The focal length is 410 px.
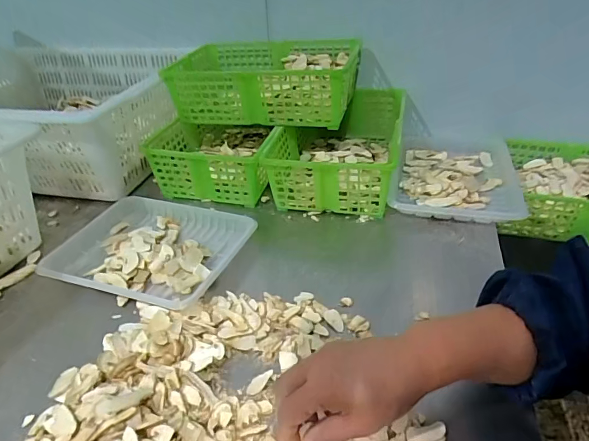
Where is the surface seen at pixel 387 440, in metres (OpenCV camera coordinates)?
(0.086, 0.203, 0.379)

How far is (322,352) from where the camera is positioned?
14.18 inches

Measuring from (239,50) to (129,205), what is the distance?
1.514 ft

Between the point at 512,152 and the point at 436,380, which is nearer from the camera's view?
the point at 436,380

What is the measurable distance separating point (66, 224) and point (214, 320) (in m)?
0.412

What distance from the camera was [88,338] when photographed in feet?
1.700

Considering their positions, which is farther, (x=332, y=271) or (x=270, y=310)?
(x=332, y=271)

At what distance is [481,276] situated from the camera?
1.860ft

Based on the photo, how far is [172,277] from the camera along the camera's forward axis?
56.2 centimetres

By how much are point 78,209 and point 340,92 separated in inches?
21.16

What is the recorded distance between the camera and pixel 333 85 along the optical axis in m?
0.703

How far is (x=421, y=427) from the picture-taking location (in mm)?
386

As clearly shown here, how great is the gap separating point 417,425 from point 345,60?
2.296 ft

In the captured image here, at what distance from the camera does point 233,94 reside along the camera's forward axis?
2.469 feet

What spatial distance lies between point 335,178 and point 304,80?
19.0 cm

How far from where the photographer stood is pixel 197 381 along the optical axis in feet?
1.417

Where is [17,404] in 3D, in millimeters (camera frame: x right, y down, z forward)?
(-306, 204, 454)

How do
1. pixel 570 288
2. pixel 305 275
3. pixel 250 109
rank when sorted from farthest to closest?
1. pixel 250 109
2. pixel 305 275
3. pixel 570 288

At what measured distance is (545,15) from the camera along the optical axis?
594 millimetres

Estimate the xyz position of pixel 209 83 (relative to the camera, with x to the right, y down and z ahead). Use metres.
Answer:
(-0.156, -0.250, 0.748)

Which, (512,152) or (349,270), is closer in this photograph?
(349,270)

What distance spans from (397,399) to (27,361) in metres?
0.438

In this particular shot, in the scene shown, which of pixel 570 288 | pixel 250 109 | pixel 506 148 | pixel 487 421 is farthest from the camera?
pixel 506 148
